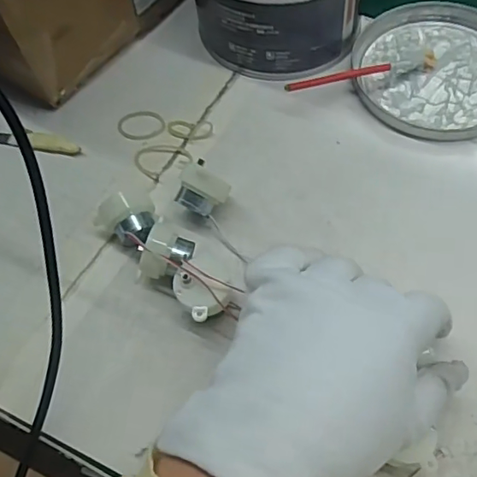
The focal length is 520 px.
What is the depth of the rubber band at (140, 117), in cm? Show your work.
Edge pixels: (117, 125), (166, 125)
Physical size ~ 3.5 cm
Apparent size = 166 - 117 = 49 px
Distance = focal length * physical size / apparent size = 520 * 3.5 / 49 = 37.1 cm
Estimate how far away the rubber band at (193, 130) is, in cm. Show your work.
Edge pixels: (166, 129), (213, 131)
Physical size ~ 3.3 cm
Apparent size = sqrt((213 - 166)**2 + (131 - 129)**2) = 47 px
Distance = focal length * physical size / apparent size = 520 * 3.3 / 47 = 36.5 cm
